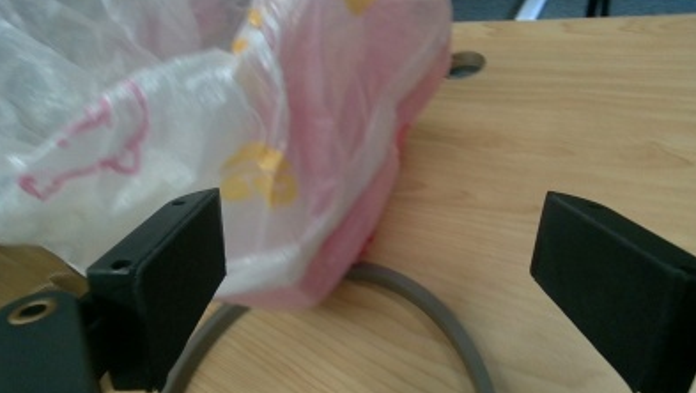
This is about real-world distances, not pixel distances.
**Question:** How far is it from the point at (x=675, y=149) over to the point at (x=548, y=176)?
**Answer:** 8.2 centimeters

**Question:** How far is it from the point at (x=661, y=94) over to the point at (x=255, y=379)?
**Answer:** 36.7 centimeters

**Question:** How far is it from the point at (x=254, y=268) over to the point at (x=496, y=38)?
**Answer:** 37.4 centimeters

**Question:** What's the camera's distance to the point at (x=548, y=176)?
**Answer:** 28.5 centimeters

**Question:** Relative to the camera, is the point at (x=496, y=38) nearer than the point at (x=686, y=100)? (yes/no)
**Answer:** no

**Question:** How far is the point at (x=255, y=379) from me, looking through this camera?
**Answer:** 25.1 centimeters

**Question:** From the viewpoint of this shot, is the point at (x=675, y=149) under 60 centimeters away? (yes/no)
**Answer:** yes

